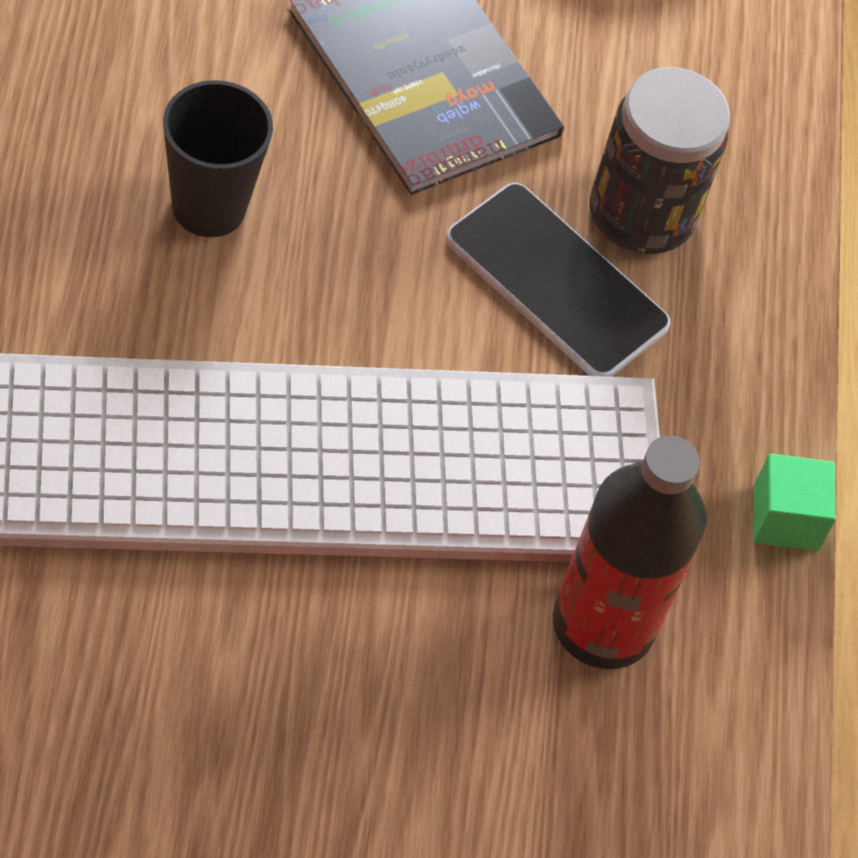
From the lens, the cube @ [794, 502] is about 1.64 meters away.
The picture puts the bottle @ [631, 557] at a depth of 1.50 meters.
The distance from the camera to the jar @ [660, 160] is 1.69 meters.
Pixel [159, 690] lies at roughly 1.57 meters from the camera.
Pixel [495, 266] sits 1.75 meters from the camera.
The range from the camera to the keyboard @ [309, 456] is 1.64 meters.
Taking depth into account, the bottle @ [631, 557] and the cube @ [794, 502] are 0.19 meters apart.
